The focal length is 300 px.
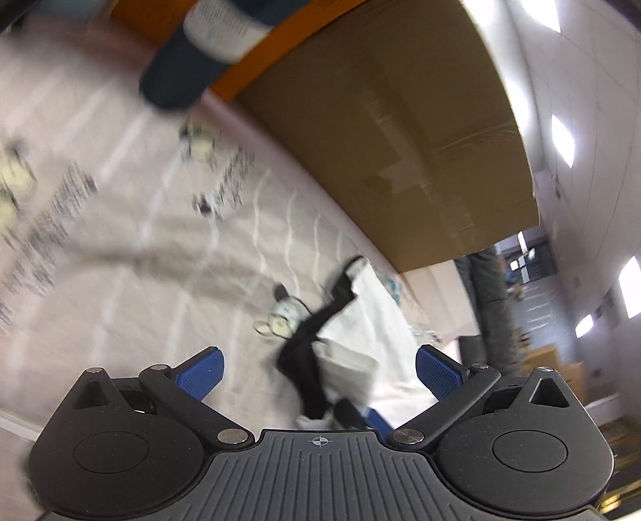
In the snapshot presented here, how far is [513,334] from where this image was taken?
4.557 feet

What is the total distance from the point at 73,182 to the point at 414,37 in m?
0.314

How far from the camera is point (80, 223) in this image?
0.397 ft

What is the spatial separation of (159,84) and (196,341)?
21.2 cm

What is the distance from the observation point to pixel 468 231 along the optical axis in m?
0.431

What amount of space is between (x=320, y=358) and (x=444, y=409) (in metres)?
0.169

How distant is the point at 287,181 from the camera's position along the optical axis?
0.325 metres

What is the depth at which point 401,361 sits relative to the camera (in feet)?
1.204

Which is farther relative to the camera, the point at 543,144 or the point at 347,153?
the point at 543,144

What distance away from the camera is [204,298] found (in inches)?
7.41

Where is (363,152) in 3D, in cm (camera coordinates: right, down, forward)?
(5.1, -15.4, 34.9)

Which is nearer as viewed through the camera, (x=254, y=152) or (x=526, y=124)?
(x=254, y=152)

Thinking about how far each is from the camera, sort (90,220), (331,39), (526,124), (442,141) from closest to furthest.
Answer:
(90,220)
(331,39)
(442,141)
(526,124)

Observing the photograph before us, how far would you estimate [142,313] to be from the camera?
148 millimetres

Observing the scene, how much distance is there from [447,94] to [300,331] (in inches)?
11.58

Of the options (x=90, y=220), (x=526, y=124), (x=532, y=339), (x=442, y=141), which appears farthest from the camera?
(x=532, y=339)

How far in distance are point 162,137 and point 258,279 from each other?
143 millimetres

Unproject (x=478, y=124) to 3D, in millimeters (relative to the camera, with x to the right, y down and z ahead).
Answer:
(186, -182, 291)

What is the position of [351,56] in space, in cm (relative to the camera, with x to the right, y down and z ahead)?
(3.0, -22.6, 24.6)

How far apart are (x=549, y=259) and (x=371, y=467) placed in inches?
306.38

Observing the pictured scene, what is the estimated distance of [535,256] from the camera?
5.931 metres

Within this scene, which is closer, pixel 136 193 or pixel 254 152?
pixel 136 193

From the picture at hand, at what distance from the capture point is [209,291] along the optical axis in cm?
19.1
